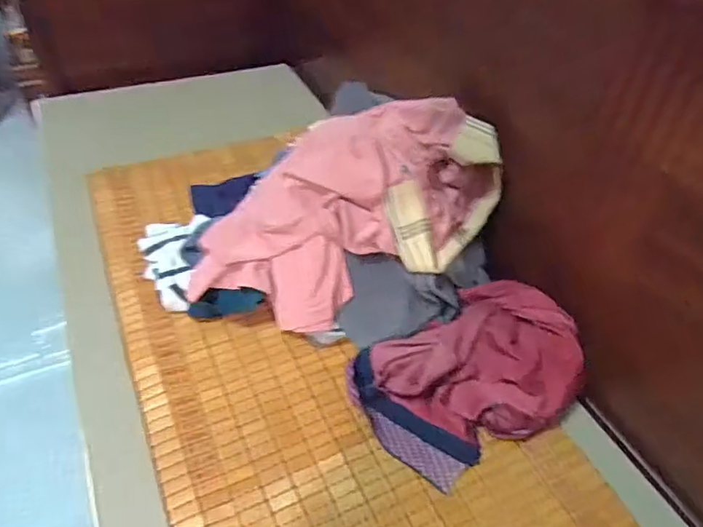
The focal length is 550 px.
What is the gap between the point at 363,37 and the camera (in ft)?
3.10

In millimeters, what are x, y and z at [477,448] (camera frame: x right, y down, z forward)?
(151, 223, 658)

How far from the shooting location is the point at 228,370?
2.365ft

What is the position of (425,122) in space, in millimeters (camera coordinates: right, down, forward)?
(97, -187, 724)

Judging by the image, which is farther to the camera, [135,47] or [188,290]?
[135,47]

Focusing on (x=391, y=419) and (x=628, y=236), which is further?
(x=391, y=419)

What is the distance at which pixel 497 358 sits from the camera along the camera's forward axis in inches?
26.82

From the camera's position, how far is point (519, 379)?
0.67 meters

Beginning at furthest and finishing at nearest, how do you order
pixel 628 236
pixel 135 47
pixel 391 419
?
1. pixel 135 47
2. pixel 391 419
3. pixel 628 236

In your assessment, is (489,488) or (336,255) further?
(336,255)

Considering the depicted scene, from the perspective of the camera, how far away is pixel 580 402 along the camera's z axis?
72.0 centimetres

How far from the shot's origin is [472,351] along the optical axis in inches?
27.10

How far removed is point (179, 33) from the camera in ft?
4.35

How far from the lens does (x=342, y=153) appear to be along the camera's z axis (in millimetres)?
741

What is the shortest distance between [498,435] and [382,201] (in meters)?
0.33

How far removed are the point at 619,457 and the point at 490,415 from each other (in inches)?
6.81

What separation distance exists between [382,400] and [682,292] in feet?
1.16

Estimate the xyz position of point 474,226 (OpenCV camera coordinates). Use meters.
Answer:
(0.174, -0.052, 0.775)

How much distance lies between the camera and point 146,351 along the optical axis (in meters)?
0.73

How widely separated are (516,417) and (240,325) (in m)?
0.39

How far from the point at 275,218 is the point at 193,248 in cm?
13.2

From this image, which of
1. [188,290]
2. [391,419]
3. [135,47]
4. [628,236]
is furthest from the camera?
[135,47]

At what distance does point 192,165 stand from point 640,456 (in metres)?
0.85
